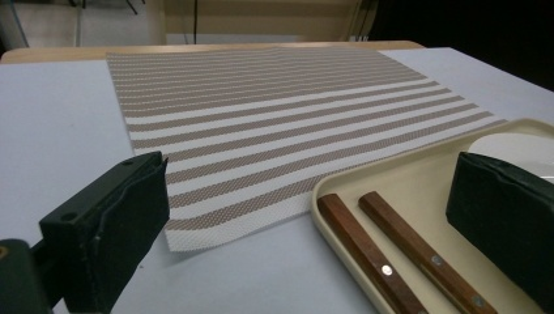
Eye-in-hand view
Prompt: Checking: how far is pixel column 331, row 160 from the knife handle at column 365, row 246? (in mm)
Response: 93 millimetres

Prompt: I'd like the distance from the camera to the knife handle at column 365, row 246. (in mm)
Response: 170 millimetres

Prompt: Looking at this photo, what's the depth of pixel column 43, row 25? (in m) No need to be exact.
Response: 2.11 metres

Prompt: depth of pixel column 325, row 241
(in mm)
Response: 184 millimetres

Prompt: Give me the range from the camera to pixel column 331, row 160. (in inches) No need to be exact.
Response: 10 inches

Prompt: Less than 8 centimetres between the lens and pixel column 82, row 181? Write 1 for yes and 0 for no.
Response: 0

